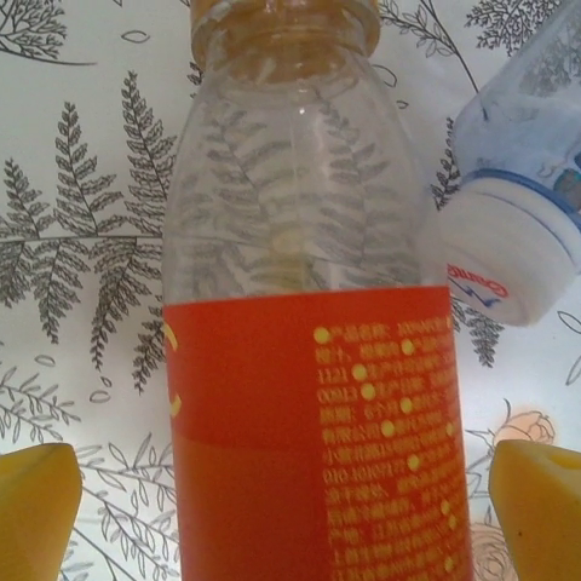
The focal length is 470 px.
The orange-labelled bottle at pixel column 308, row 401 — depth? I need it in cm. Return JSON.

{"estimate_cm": 7}

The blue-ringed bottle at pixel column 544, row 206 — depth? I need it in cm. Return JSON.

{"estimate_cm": 9}

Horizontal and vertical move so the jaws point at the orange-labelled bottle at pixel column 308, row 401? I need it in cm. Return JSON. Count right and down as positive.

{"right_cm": 0, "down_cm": -3}

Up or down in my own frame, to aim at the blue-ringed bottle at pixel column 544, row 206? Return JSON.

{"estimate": "up"}

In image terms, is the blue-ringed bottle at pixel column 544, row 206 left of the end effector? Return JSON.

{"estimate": false}

